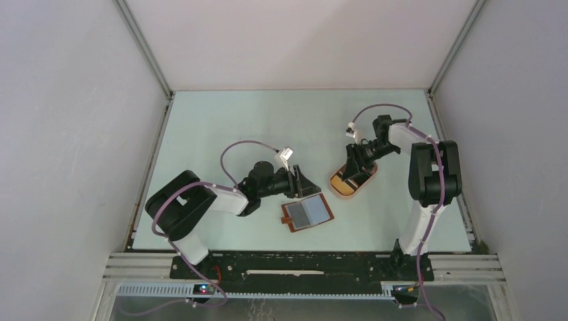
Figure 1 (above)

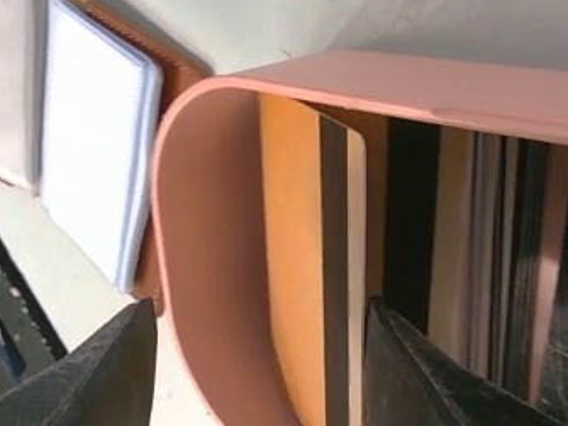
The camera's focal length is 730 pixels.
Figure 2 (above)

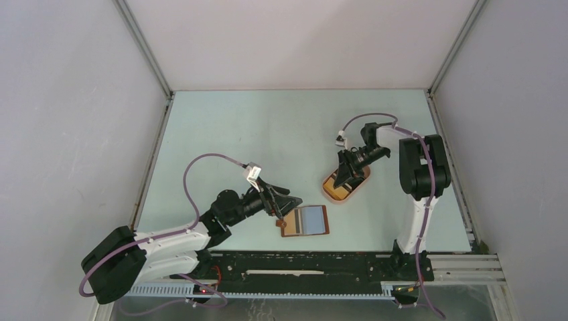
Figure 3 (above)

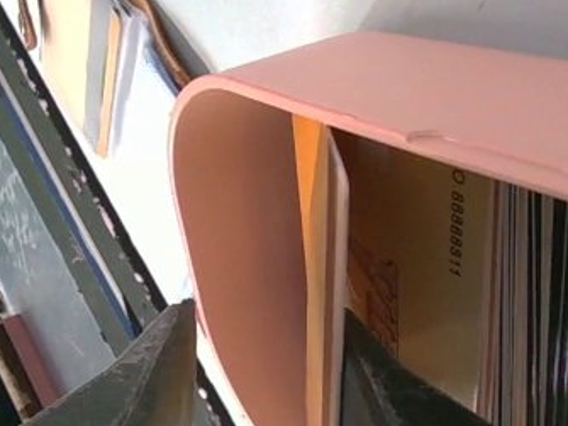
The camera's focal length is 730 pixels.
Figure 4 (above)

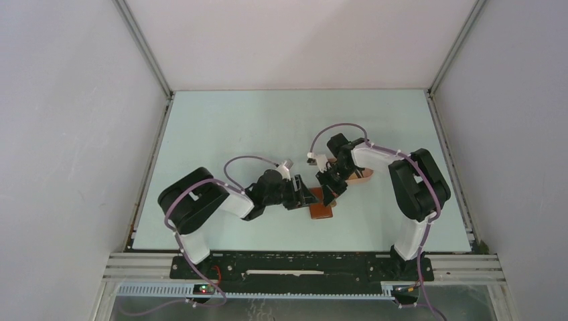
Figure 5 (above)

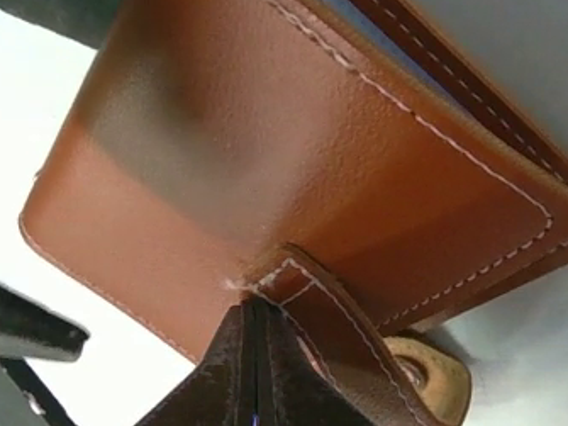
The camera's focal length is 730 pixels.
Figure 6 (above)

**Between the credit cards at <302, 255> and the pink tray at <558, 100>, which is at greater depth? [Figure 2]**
Of the credit cards at <302, 255> and the pink tray at <558, 100>, the one farther from the camera is the credit cards.

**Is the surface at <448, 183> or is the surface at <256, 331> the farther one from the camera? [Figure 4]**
Looking at the surface at <448, 183> and the surface at <256, 331>, the one further back is the surface at <256, 331>.

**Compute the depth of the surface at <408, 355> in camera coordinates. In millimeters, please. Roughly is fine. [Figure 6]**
The surface at <408, 355> sits 139 mm from the camera.

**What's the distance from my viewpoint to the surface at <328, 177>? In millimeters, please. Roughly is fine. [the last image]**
From the lens, the surface at <328, 177> is about 113 mm away.

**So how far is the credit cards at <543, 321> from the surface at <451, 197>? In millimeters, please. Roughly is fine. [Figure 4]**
The distance separating the credit cards at <543, 321> and the surface at <451, 197> is roughly 26 mm.

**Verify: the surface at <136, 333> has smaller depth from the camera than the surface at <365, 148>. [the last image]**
No

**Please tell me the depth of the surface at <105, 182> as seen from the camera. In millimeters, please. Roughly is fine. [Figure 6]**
The surface at <105, 182> appears at a camera distance of 139 mm.

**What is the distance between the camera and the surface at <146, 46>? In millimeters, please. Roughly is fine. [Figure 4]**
From where the picture was taken, the surface at <146, 46> is about 240 mm away.

